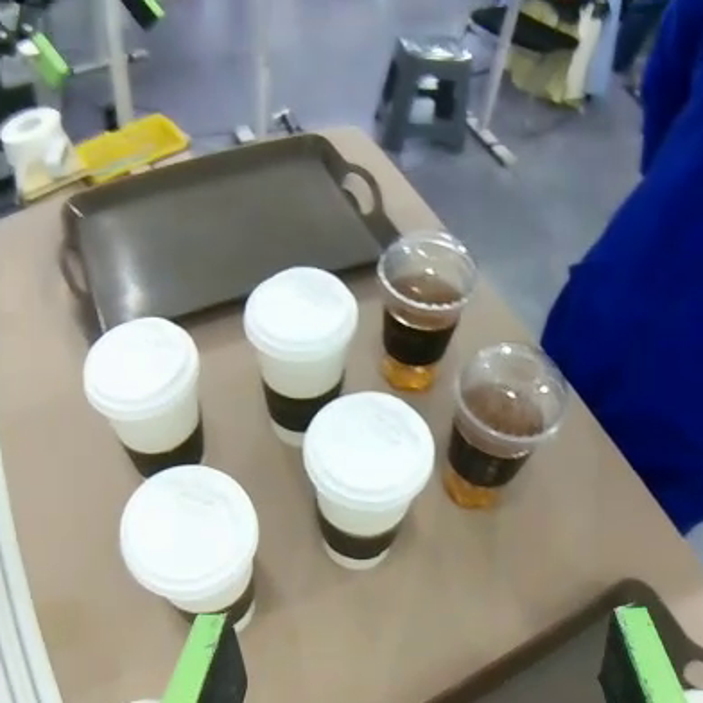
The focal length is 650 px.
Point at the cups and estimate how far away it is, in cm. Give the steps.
Location: (370, 470)
Endpoints: (312, 480), (427, 480)
Size in pixels = 427 - 312 = 115 px
True size ≈ 7.7 cm
Distance from the camera = focal length × true size / size in pixels = 650 × 7.7 / 115 = 43.5 cm
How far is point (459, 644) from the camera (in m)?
0.543
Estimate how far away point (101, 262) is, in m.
0.700
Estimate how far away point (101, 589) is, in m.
0.512
